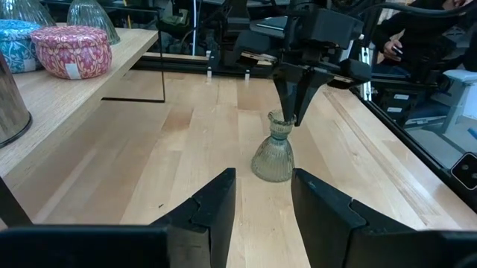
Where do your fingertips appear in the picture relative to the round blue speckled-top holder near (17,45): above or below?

below

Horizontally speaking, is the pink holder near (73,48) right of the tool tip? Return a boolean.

false

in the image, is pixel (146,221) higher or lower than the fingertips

lower

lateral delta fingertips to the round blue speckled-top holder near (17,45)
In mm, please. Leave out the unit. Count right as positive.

-219

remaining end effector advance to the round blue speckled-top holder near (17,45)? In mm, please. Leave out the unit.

141

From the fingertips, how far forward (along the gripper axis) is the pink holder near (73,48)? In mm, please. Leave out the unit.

137

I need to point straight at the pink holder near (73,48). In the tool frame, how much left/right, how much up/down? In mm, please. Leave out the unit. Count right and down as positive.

-164, -56

